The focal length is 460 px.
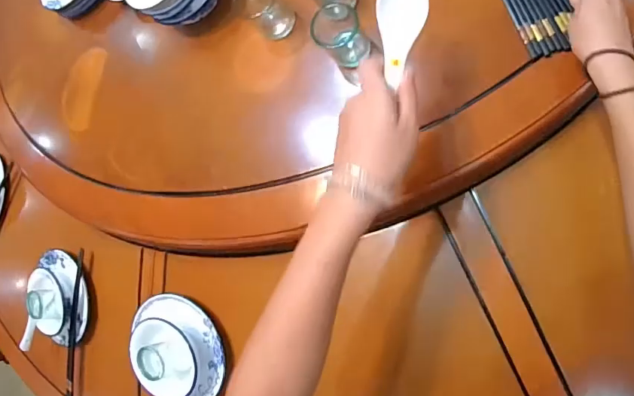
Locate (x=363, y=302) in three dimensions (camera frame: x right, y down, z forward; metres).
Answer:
(0.052, 0.124, 0.536)

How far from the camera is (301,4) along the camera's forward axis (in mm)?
525

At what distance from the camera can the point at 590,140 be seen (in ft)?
1.482

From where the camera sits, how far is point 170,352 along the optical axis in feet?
2.016

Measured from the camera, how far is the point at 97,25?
0.636 metres

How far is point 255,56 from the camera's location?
542mm

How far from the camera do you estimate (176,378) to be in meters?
0.581

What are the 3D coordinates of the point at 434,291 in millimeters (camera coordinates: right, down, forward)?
(130, 108, 508)

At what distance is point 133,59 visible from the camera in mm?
604

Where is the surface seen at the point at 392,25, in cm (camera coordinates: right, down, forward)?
(6.0, -14.2, 36.0)

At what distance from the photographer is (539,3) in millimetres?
425

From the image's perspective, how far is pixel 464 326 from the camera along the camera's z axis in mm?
488
